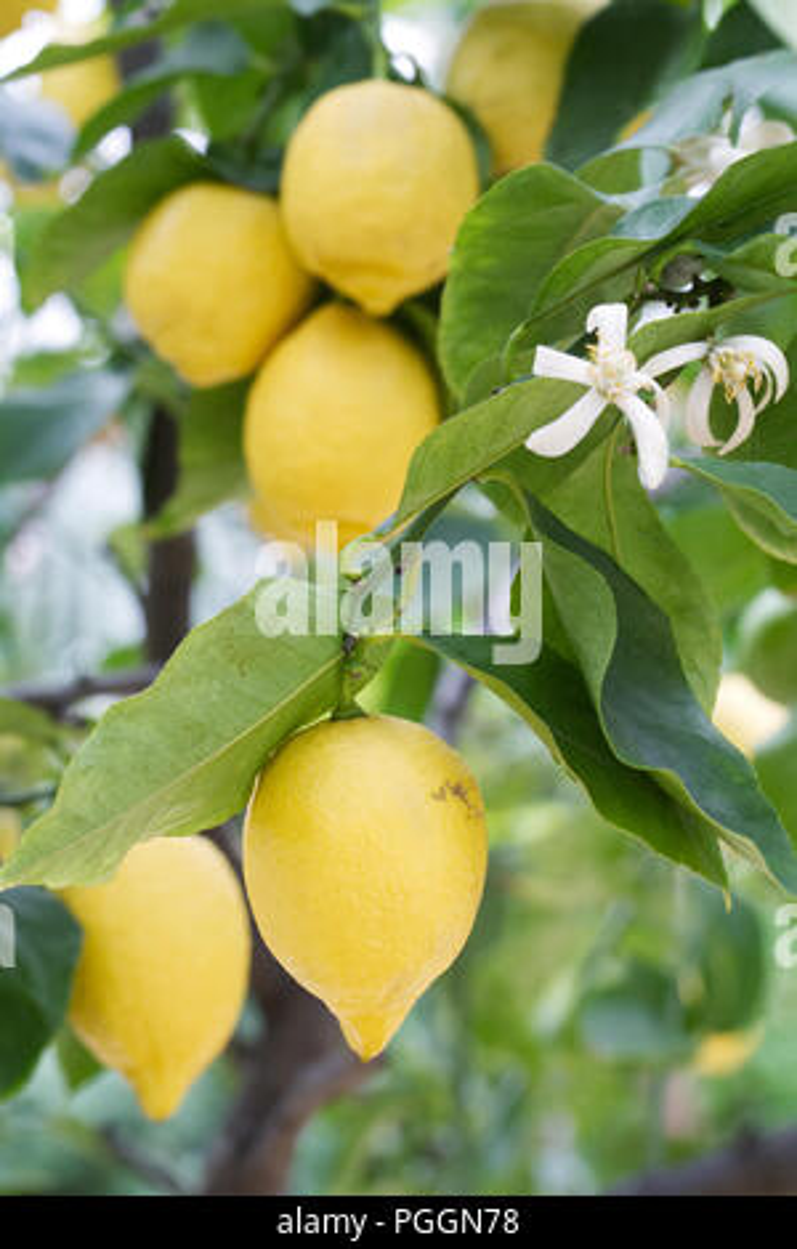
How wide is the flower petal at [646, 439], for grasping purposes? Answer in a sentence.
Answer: The flower petal at [646, 439] is approximately 0.8 cm in width.
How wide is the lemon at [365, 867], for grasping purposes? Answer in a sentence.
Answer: The lemon at [365, 867] is approximately 6.5 cm in width.
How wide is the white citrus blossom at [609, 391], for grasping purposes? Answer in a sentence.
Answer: The white citrus blossom at [609, 391] is approximately 4.8 cm in width.
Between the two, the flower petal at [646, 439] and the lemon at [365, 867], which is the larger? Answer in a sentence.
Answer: The bigger of the two, the flower petal at [646, 439] or the lemon at [365, 867], is the lemon.
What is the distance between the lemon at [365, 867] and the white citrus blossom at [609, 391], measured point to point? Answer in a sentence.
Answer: The lemon at [365, 867] and the white citrus blossom at [609, 391] are 14.2 cm apart.
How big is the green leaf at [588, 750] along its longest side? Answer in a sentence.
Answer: The actual length of the green leaf at [588, 750] is close to 10.5 cm.
